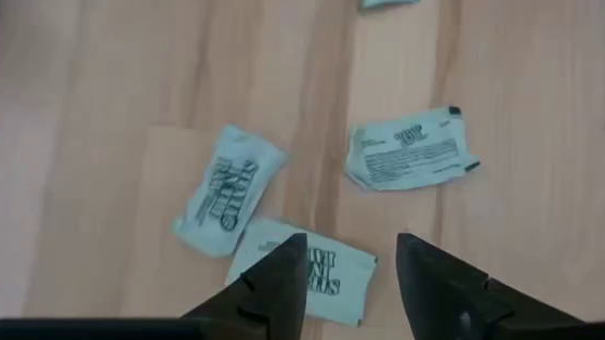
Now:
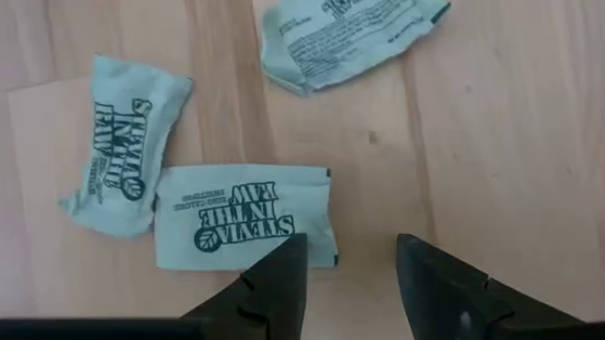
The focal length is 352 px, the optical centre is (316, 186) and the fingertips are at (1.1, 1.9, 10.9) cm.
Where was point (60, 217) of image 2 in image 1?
[167, 230]
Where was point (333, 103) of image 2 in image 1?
[385, 203]
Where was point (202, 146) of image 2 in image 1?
[284, 207]
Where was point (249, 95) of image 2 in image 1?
[328, 181]
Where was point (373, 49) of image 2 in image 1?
[422, 175]
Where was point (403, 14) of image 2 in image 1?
[447, 158]
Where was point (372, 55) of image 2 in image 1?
[420, 179]
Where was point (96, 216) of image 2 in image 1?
[195, 235]
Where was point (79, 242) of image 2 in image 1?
[176, 253]
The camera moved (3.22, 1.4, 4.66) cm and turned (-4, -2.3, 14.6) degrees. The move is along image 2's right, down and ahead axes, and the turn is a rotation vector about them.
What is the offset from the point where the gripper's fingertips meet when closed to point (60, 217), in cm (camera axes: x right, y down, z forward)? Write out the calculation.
Match in image 1: (167, 230)
Lens distortion: small
Without the rotation = (167, 230) rotated by (4, 2.3, -14.6) degrees = (197, 238)
Parallax in x = 197 - 60 = 137 px
Pixels from centre = 197 - 316 = -119 px
Depth = (focal length · move right - pixels from centre · move ahead) / parallax = (352 · 3.22 - (-119) · 4.66) / 137 = (1133.44 - (-554.54)) / 137 = 1687.98 / 137 = 12.3 cm
Right of the camera ≈ -9.1 cm
Down from the camera ≈ 1.1 cm
From the fingertips = (right, down, depth) - fingertips = (-9.1, 1.1, 12.3) - (1.1, 1.9, 10.9) = (-10.2, -0.8, 1.4) cm
If I closed now, would that point be between the fingertips? no
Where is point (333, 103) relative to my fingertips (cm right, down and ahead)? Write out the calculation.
Match in image 1: (385, 203)
Lens distortion: small
Without the rotation = (385, 203) rotated by (4, 2.3, -14.6) degrees = (399, 159)
Parallax in x = 399 - 333 = 66 px
Pixels from centre = 399 - 316 = 83 px
Depth = (focal length · move right - pixels from centre · move ahead) / parallax = (352 · 3.22 - 83 · 4.66) / 66 = (1133.44 - 386.78) / 66 = 746.66 / 66 = 11.3 cm
Right of the camera = (x - centre x) · depth / focal length = (333 - 316) · 11.3 / 352 = 0.5 cm
Down from the camera = (y - centre y) · depth / focal length = (103 - 186) · 11.3 / 352 = -2.7 cm
From the fingertips = (right, down, depth) - fingertips = (0.5, -2.7, 11.3) - (1.1, 1.9, 10.9) = (-0.6, -4.6, 0.4) cm
If I closed now, would that point be between the fingertips? no
